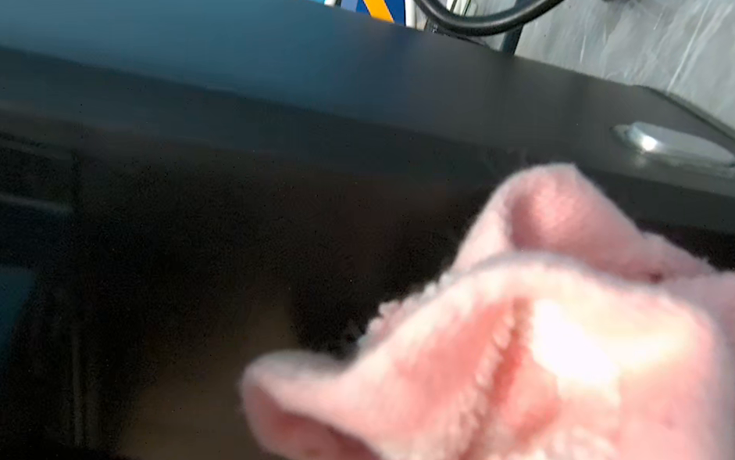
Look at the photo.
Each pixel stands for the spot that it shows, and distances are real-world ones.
Tell me how far it is between the point at (442, 139) and the point at (108, 142).
=> 2.0 inches.
camera to the point at (396, 2) distance pls
=> 21.6 inches.
How distant is the point at (222, 134) from the point at (319, 97)?
=> 0.8 inches.
